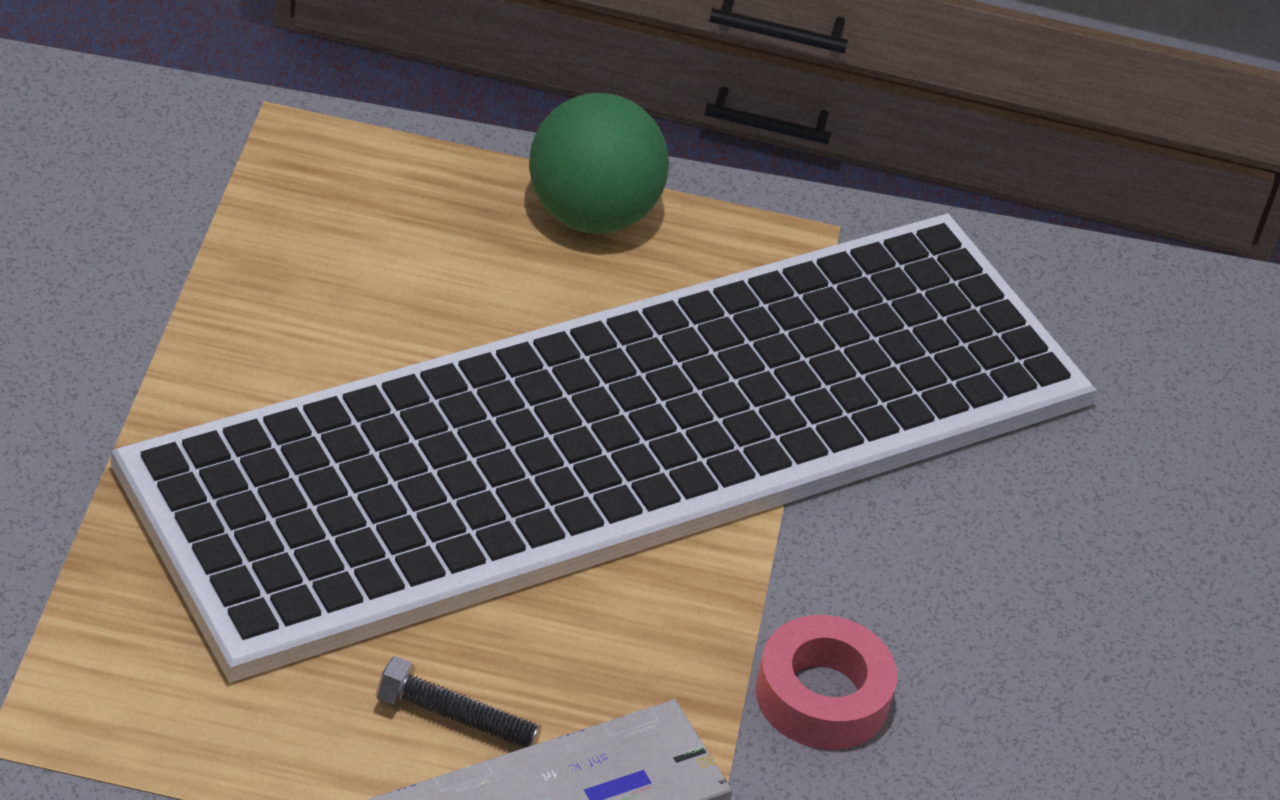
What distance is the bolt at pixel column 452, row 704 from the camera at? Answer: 4.0 feet
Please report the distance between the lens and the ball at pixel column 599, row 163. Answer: 4.6 feet
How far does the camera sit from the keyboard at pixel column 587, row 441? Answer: 4.4 feet
